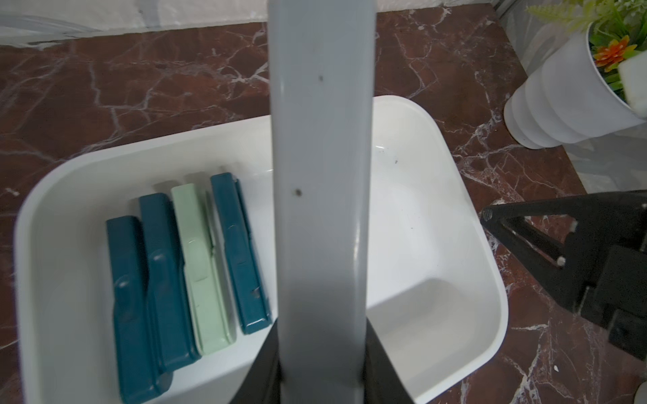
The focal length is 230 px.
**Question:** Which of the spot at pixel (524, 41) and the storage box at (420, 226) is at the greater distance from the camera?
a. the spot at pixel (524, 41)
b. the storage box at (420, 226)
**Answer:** a. the spot at pixel (524, 41)

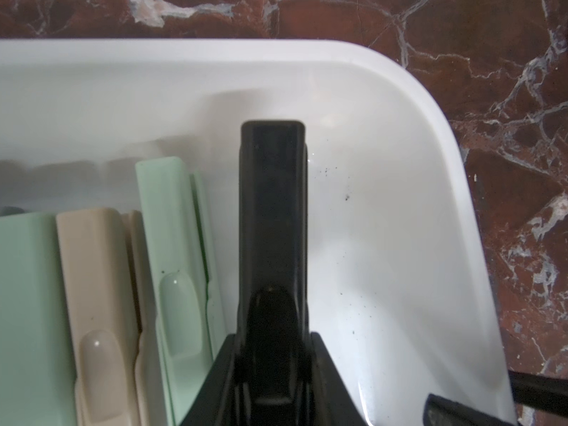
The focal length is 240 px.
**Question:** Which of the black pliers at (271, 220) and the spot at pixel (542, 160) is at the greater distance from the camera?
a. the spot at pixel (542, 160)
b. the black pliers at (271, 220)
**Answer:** a. the spot at pixel (542, 160)

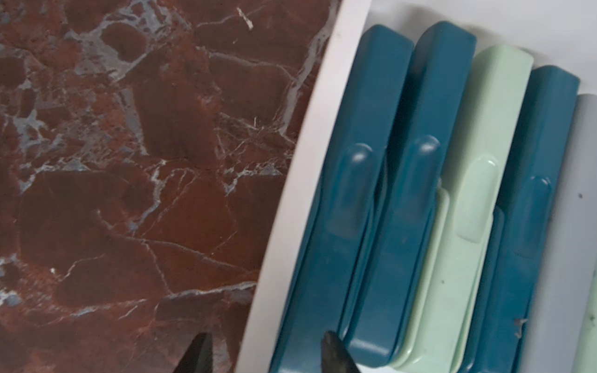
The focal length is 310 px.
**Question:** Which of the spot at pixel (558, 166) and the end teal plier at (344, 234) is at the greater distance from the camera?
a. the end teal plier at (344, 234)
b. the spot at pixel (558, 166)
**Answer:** b. the spot at pixel (558, 166)

